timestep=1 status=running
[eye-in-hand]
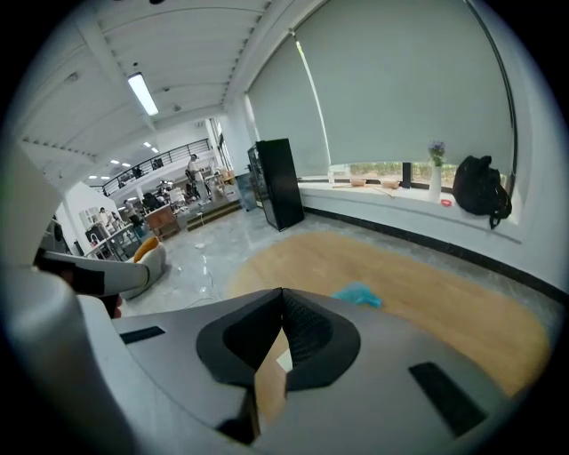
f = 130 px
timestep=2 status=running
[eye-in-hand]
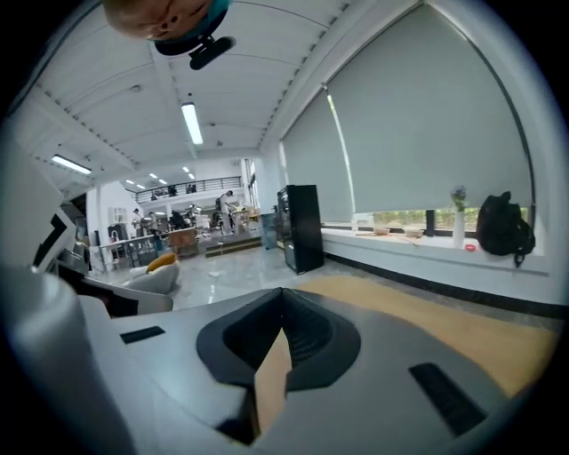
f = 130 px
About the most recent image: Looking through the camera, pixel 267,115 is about 7.8 ft away.
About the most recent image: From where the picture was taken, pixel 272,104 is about 6.7 ft away.
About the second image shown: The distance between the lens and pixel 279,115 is 7.2 ft.
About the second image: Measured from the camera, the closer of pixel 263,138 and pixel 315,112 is pixel 315,112.
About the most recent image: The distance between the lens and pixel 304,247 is 5.0 ft.
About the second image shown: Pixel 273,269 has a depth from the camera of 5.9 ft.
